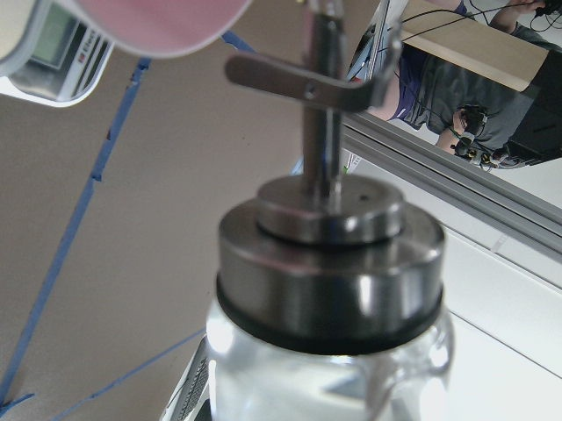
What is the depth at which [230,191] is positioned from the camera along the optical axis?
483 millimetres

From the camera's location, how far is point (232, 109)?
38.5cm

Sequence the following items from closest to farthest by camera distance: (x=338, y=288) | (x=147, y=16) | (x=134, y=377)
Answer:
(x=147, y=16), (x=338, y=288), (x=134, y=377)

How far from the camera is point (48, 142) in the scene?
22.5cm

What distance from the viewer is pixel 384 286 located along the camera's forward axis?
182 millimetres

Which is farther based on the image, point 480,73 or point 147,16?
point 480,73

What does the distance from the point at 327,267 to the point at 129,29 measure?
0.121 m

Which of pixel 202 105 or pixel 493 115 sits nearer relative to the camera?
pixel 202 105

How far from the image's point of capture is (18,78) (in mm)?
171

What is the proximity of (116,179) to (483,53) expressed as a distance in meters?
1.130

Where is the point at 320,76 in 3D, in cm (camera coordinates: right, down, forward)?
(1.6, -5.7, 17.4)

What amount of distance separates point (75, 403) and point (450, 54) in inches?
47.08

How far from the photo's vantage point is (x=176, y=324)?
561mm

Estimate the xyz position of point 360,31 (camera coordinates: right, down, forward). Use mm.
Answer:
(113, -258, 587)

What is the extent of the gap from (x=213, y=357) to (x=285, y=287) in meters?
0.071

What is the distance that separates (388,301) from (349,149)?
42.7cm

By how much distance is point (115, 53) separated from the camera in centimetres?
23.4

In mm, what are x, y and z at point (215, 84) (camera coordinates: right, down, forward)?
(-56, -105, 340)

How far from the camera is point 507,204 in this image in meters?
0.528

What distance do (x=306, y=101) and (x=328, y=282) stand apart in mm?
79

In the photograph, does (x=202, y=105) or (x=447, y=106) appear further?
(x=447, y=106)

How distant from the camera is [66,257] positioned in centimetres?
28.9

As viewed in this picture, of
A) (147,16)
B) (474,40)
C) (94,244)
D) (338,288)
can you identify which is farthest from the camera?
(474,40)
